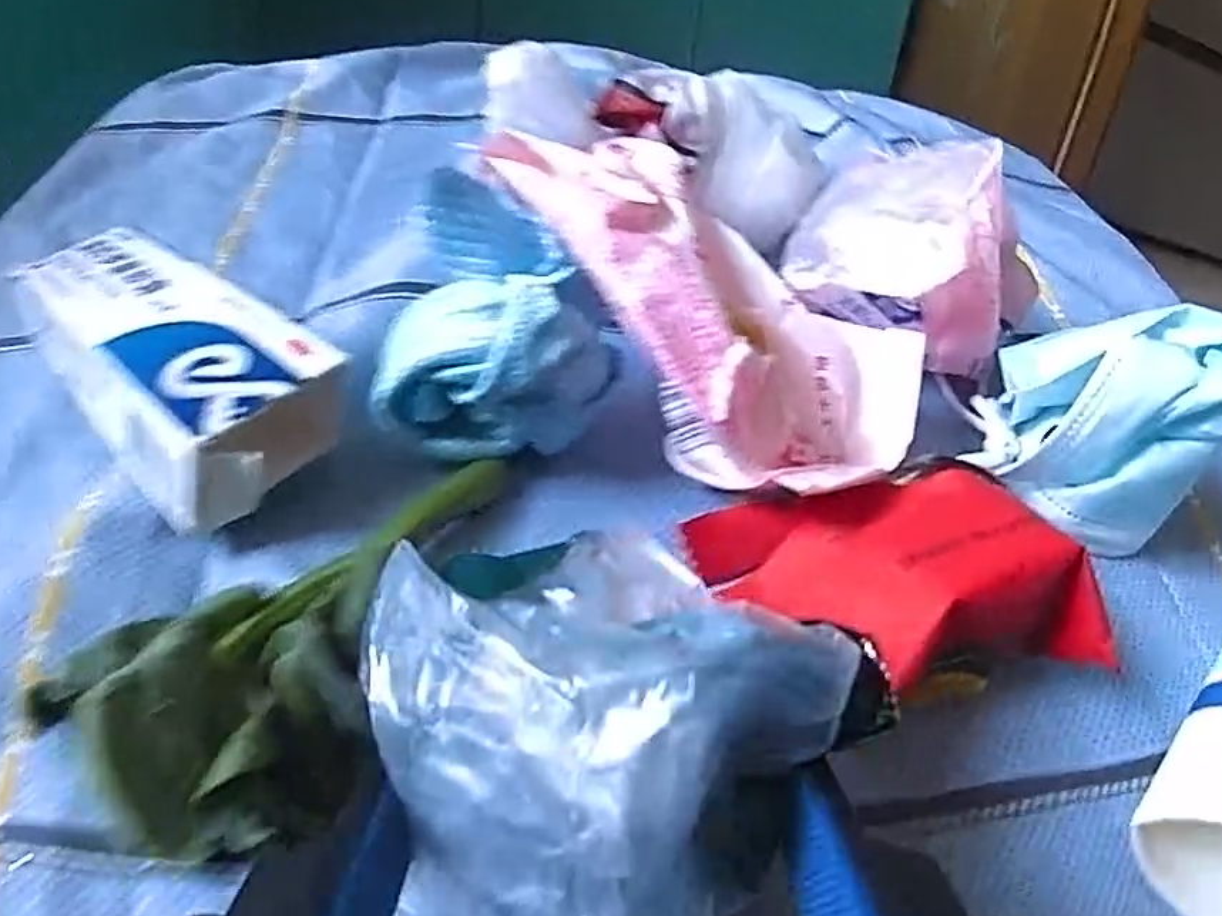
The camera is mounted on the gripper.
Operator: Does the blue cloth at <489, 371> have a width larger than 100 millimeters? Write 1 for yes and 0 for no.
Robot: 0
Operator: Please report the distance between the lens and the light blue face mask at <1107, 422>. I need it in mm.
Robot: about 180 millimeters
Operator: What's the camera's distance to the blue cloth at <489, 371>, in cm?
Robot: about 18.2 centimeters
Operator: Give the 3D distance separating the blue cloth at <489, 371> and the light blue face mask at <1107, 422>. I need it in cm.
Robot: about 14.4 centimeters
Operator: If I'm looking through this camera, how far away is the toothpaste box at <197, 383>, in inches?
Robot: about 7.0 inches
